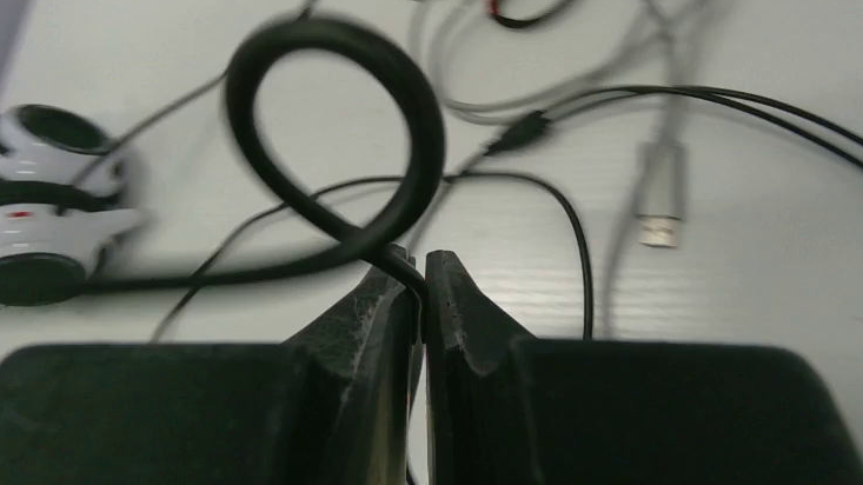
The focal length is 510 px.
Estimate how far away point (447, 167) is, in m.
0.284
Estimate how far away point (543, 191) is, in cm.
25.4
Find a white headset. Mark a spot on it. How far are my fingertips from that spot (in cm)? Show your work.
Where the fingertips would meet: at (419, 262), depth ≈ 14.9 cm
White headset: at (34, 231), depth ≈ 33.1 cm
Ahead = object depth - fingertip depth = 33.1 - 14.9 = 18.2 cm
Right of the fingertips ≈ -25.6 cm
Down from the fingertips ≈ 0.2 cm
Straight-line distance = sqrt(ahead^2 + right^2 + down^2) = sqrt(18.2^2 + (-25.6)^2 + 0.2^2) = 31.4 cm
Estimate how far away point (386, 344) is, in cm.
8.5
